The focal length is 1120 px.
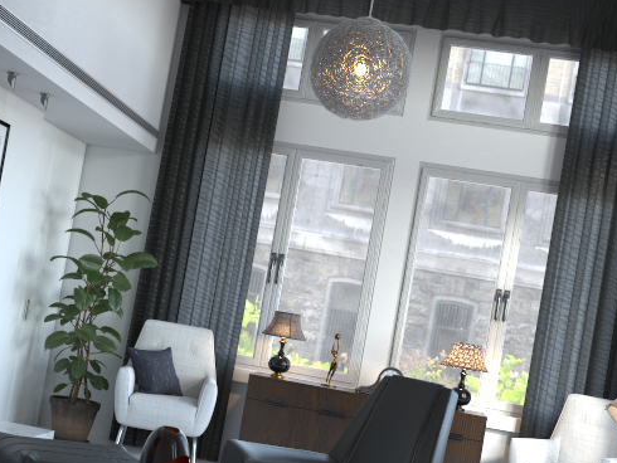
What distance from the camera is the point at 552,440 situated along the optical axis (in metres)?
6.64

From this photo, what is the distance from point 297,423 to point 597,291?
196 centimetres

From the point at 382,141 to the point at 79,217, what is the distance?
2.04 metres

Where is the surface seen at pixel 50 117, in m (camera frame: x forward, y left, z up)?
(6.36, 1.48, 0.66)

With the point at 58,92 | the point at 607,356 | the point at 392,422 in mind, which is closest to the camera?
the point at 392,422

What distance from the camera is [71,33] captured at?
5297 millimetres

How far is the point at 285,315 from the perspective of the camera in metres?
6.70

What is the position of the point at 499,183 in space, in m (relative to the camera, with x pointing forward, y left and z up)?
(7.08, -1.18, 0.30)

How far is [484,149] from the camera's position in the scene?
711 cm

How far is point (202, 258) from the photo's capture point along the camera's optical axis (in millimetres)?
7071

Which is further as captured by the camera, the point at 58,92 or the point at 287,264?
the point at 287,264

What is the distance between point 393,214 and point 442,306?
0.65m

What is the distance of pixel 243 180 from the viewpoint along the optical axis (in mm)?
7125

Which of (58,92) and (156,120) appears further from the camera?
(156,120)

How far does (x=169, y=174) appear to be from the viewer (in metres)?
7.19

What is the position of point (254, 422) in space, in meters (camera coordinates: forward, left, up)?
(6.59, 0.32, -1.13)

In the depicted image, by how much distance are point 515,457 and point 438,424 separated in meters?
1.79

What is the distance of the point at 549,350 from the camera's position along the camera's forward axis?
22.4 feet

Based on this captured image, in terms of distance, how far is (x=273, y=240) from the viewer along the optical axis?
718cm

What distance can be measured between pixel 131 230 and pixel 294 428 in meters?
1.52

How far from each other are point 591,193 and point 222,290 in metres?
2.31

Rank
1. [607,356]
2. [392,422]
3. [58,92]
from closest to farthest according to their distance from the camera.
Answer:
[392,422]
[58,92]
[607,356]

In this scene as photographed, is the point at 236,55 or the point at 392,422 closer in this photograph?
the point at 392,422
